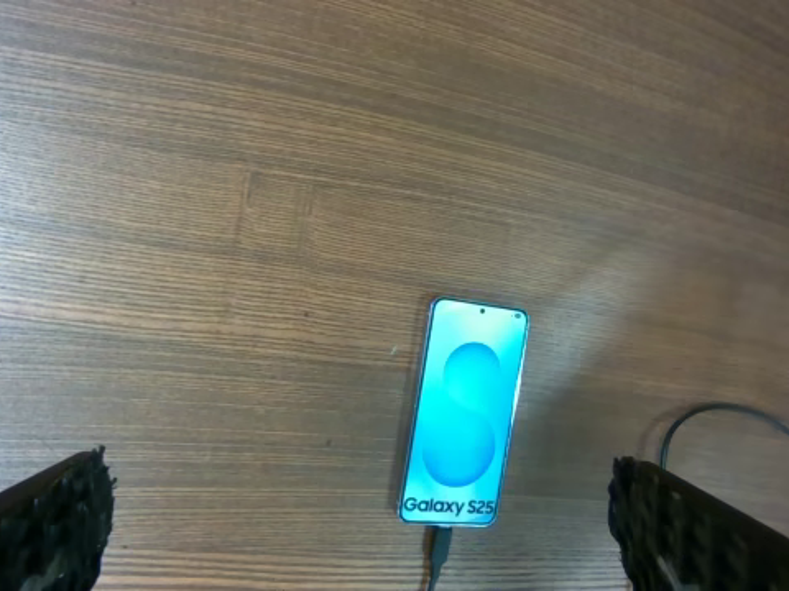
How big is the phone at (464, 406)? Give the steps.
Real size: about 14.5 cm
Endpoints: (445, 524), (481, 304)
Apparent size = sqrt((481 - 445)^2 + (524 - 304)^2) = 223 px
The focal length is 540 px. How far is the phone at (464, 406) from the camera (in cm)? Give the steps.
Distance = focal length * real size / apparent size = 540 * 14.5 / 223 = 35.1 cm
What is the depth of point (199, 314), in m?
0.301
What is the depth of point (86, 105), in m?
0.280
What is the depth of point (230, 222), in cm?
30.4
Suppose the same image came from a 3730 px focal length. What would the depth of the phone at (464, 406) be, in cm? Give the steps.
Distance = focal length * real size / apparent size = 3730 * 14.5 / 223 = 242.5 cm
